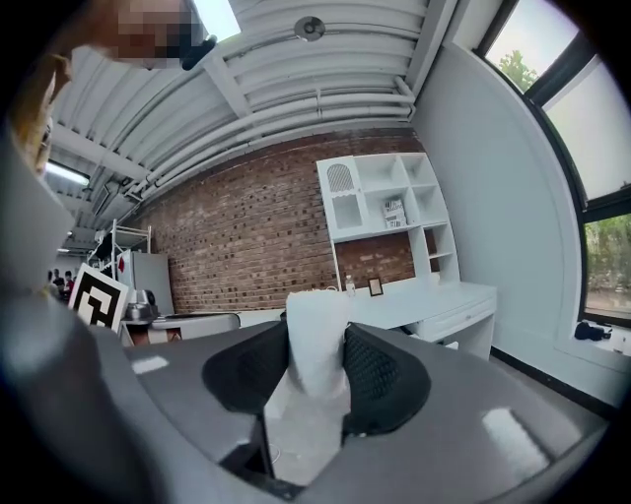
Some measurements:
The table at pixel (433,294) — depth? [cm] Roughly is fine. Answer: 83cm
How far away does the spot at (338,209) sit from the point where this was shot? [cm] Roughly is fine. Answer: 105cm
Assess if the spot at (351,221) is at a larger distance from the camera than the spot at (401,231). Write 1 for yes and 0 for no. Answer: 0
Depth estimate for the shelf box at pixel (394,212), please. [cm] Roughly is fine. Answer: 115cm
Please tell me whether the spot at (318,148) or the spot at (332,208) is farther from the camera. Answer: the spot at (318,148)
